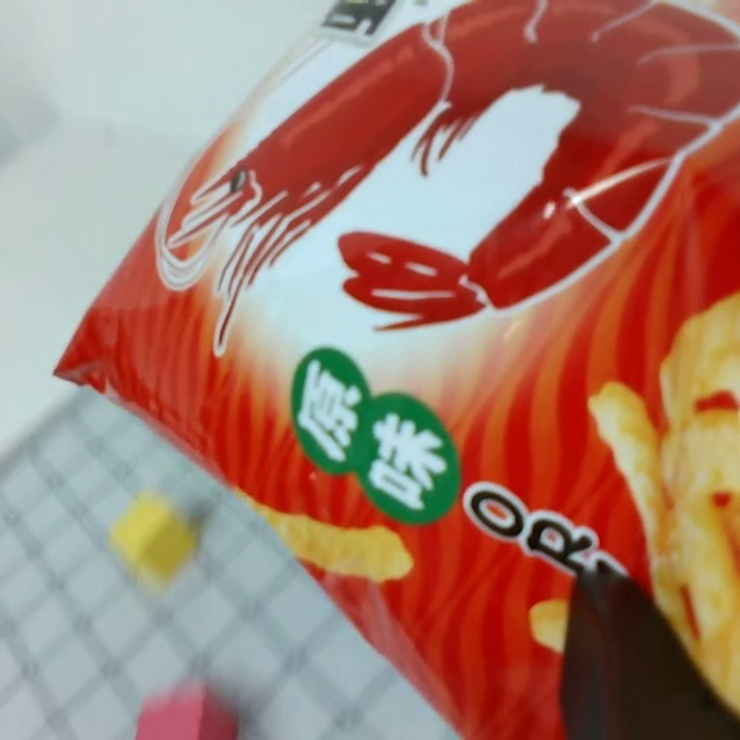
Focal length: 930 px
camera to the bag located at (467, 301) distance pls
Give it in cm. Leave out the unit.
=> 12.3
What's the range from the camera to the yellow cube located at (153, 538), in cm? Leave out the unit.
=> 56.9
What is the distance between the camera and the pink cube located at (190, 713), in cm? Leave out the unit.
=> 45.9
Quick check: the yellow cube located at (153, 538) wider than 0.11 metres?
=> no
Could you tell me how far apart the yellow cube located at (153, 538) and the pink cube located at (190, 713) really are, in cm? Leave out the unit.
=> 13.4
